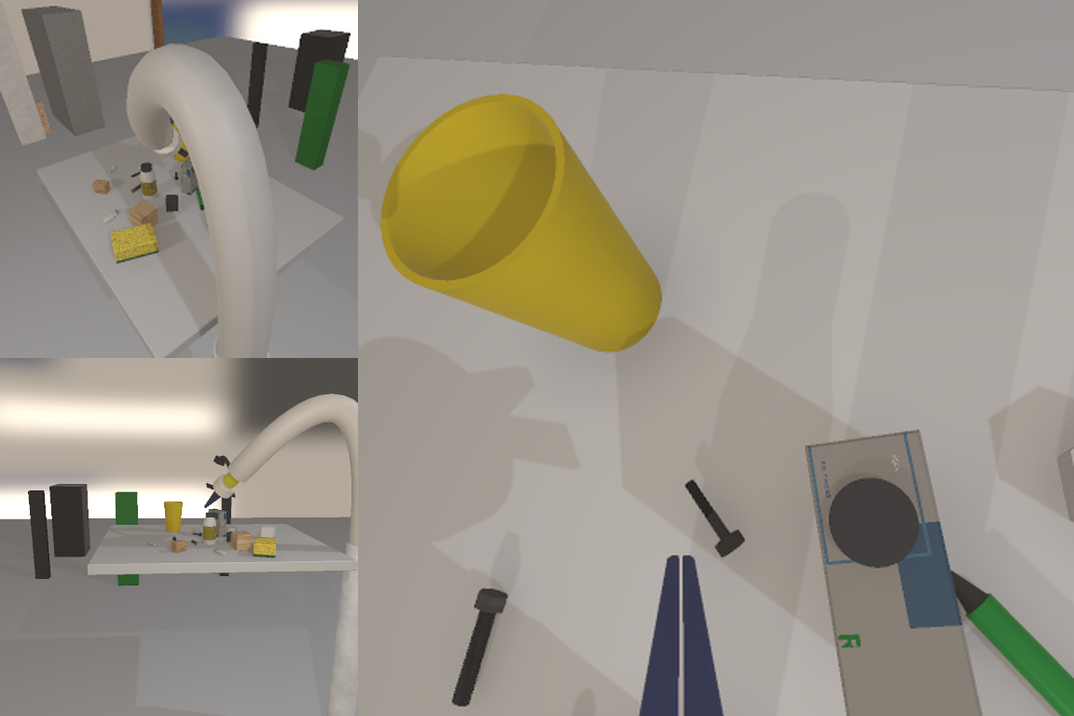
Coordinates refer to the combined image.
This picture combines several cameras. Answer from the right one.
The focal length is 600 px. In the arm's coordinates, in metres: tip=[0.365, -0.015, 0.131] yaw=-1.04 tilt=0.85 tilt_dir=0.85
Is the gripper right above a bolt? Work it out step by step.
Bolt: pixel (716, 523)
Where the gripper would land if lowered straight down: (768, 552)
Error right in the image ≈ -0.019 m
Error up in the image ≈ 0.011 m
Image right, in the arm's axes = (cos(yaw), sin(yaw)) = (cos(-1.04), sin(-1.04)) = (0.506, -0.862)
Image up, in the arm's axes = (-sin(yaw), cos(yaw)) = (0.862, 0.506)
Move = error right × image right + error up × image up = -0.019 × (0.506, -0.862) + 0.011 × (0.862, 0.506) = (0.000, 0.022) m
Goal = tip + move = (0.365, -0.015) + (0.000, 0.022) = (0.365, 0.007) m
Length of the move = √(0.000² + 0.022²) = 0.022 m
Lined up (within 0.02 m)? 0.022 ≥ 0.02, so no
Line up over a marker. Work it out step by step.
Marker: pixel (1030, 657)
Where the gripper would land if lowered straight down: (768, 552)
Error right in the image ≈ 0.088 m
Error up in the image ≈ -0.032 m
Image right, in the arm's axes = (cos(yaw), sin(yaw)) = (cos(-1.04), sin(-1.04)) = (0.506, -0.862)
Image up, in the arm's axes = (-sin(yaw), cos(yaw)) = (0.862, 0.506)
Move = error right × image right + error up × image up = 0.088 × (0.506, -0.862) + (-0.032) × (0.862, 0.506) = (0.017, -0.092) m
Goal = tip + move = (0.365, -0.015) + (0.017, -0.092) = (0.382, -0.107) m
Length of the move = √(0.017² + (-0.092)²) = 0.094 m
Lined up to begin with (within 0.02 m)? 0.094 ≥ 0.02, so no
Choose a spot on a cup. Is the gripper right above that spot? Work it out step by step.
Cup: pixel (490, 209)
Where the gripper would land if lowered straight down: (768, 552)
Error right in the image ≈ -0.095 m
Error up in the image ≈ 0.136 m
Image right, in the arm's axes = (cos(yaw), sin(yaw)) = (cos(-1.04), sin(-1.04)) = (0.506, -0.862)
Image up, in the arm's axes = (-sin(yaw), cos(yaw)) = (0.862, 0.506)
Move = error right × image right + error up × image up = -0.095 × (0.506, -0.862) + 0.136 × (0.862, 0.506) = (0.069, 0.151) m
Goal = tip + move = (0.365, -0.015) + (0.069, 0.151) = (0.434, 0.136) m
Length of the move = √(0.069² + 0.151²) = 0.166 m
Lined up (within 0.02 m)? 0.166 ≥ 0.02, so no
